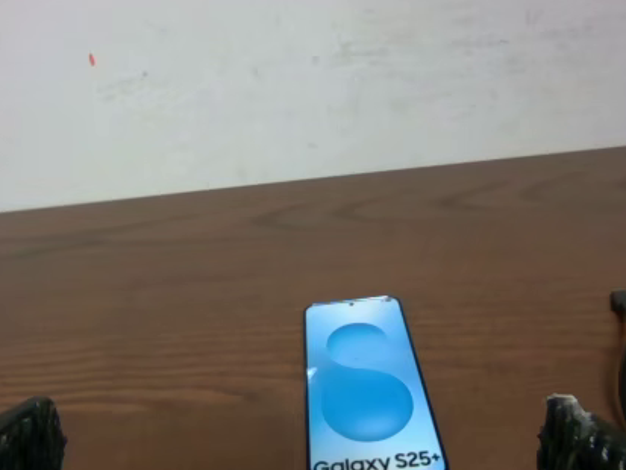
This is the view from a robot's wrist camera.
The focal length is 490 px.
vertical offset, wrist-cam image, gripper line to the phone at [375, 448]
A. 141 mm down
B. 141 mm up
A
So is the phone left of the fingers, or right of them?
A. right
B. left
A
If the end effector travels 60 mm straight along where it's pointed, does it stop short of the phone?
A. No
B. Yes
B
